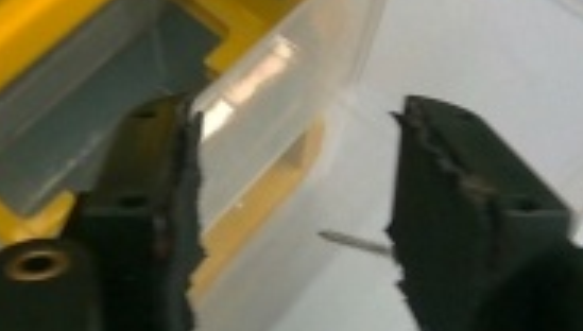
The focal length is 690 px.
Who's farther from the camera here, the point at 106,17 or the small screw located at 355,243?
The small screw located at 355,243 is further.
I need the actual distance from the open drawer located at 575,68 to the small screw located at 355,243, not the on-screen one.
Somewhere around 7.1 in.
Looking at this photo, what's the depth of the open drawer located at 575,68?
Maybe 6.4 in.
How much farther from the viewer is the point at 4,119 than the point at 4,284?
My estimate is 5.7 in.
How much distance separates the camera from the point at 237,42?
It's 9.1 in away.
